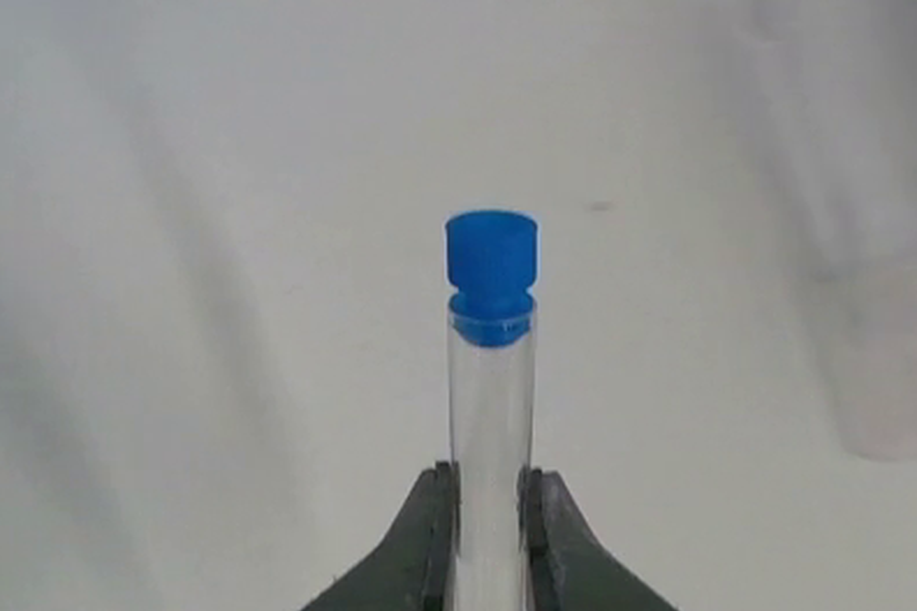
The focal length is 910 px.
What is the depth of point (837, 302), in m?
0.367
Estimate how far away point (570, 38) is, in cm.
32.5
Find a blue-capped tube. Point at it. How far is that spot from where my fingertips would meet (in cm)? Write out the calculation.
Where the fingertips would meet: pixel (492, 492), depth ≈ 14.9 cm
Blue-capped tube: pixel (492, 244), depth ≈ 12.1 cm
Ahead = object depth − fingertip depth = 12.1 − 14.9 = -2.8 cm
Right of the fingertips ≈ 0.0 cm
Down from the fingertips ≈ -3.6 cm
Total distance = √(ahead² + right² + down²) = √((-2.8)² + 0.0² + (-3.6)²) = 4.6 cm
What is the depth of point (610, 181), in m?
0.326
